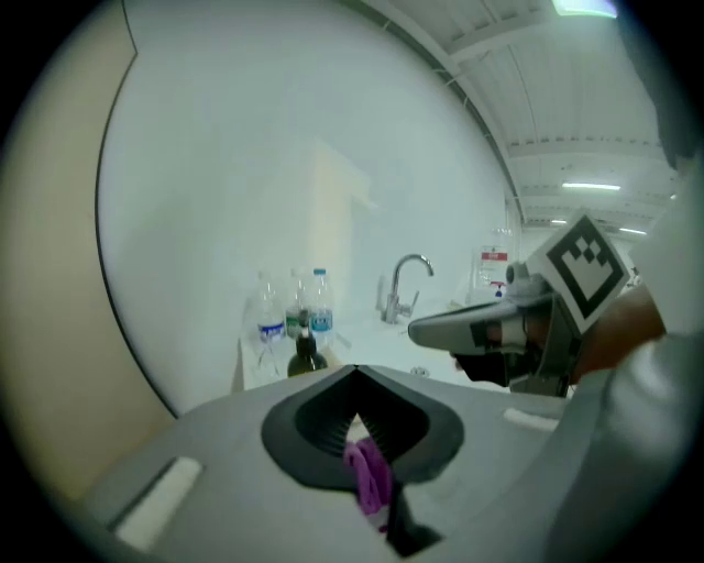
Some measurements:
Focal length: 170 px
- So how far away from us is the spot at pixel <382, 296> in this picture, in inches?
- 26.4 in
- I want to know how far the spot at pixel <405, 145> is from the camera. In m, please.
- 0.639 m
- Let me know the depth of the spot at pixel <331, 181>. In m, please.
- 0.479 m
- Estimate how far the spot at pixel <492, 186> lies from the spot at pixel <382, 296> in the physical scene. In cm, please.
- 233.3 cm
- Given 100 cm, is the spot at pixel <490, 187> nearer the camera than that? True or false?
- false
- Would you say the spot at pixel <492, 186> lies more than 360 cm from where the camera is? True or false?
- false
